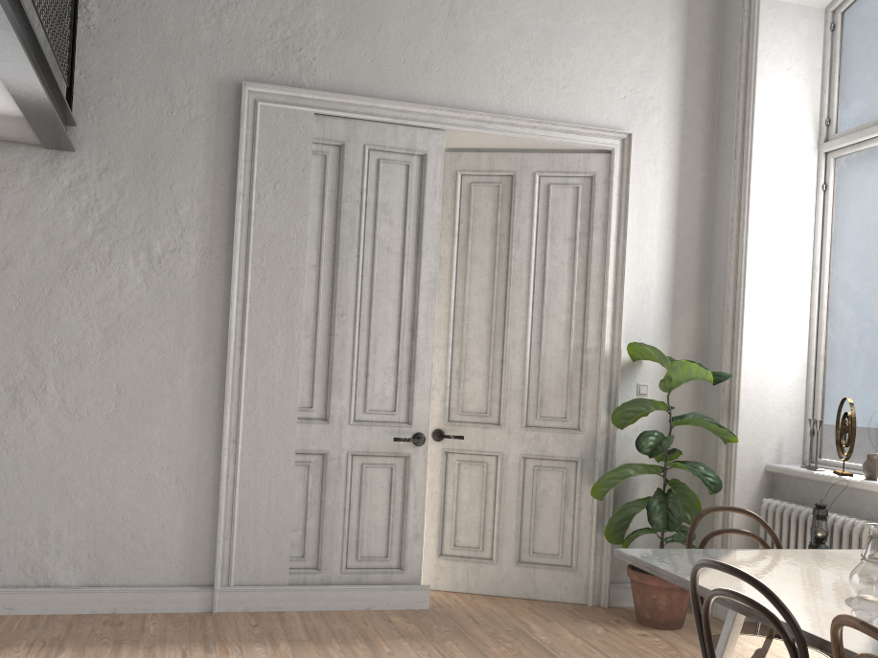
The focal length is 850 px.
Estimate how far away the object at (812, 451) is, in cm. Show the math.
Edges: (816, 418), (809, 469)
Physical size: about 30.1 cm
Apparent size = sqrt((816 - 809)^2 + (469 - 418)^2) = 51 px
Depth = focal length * physical size / apparent size = 850 * 30.1 / 51 = 501.7 cm
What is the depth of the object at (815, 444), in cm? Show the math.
Edges: (816, 418), (813, 470)
Physical size: about 29.7 cm
Apparent size = sqrt((816 - 813)^2 + (470 - 418)^2) = 52 px
Depth = focal length * physical size / apparent size = 850 * 29.7 / 52 = 485.5 cm
